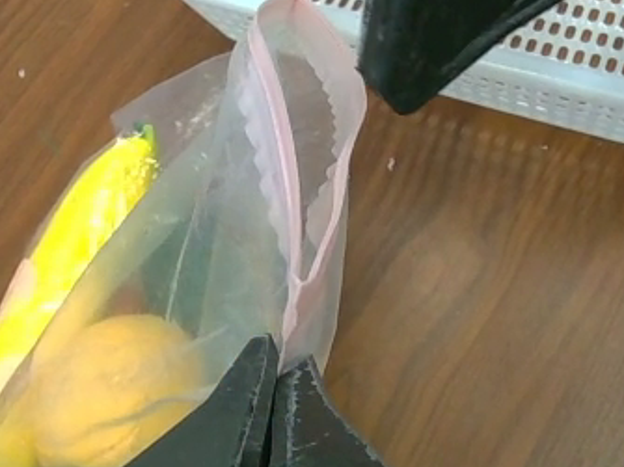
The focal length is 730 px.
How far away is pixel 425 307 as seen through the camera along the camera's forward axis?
395 millimetres

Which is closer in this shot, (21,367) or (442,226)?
(21,367)

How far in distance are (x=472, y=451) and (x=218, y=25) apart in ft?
0.952

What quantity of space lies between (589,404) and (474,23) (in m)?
0.272

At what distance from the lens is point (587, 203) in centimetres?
39.9

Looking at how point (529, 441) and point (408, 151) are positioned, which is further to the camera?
point (408, 151)

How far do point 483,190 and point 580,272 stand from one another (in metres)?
0.070

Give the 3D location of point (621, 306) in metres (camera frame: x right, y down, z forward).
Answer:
(0.162, 0.038, 0.376)

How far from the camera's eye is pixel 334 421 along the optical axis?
104mm

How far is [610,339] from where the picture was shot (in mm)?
371

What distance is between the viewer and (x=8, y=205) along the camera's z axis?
0.475 metres

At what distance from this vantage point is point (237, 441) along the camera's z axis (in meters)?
0.095

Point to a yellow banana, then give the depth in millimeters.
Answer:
[77,244], 276 millimeters

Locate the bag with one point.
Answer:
(256,160)

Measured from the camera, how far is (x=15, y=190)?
47.7 centimetres

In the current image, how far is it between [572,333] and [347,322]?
11.9 cm

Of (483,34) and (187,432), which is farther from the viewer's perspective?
(483,34)

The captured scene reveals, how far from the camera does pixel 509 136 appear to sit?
1.388 ft

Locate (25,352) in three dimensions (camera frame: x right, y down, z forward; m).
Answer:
(-0.103, 0.043, 0.260)
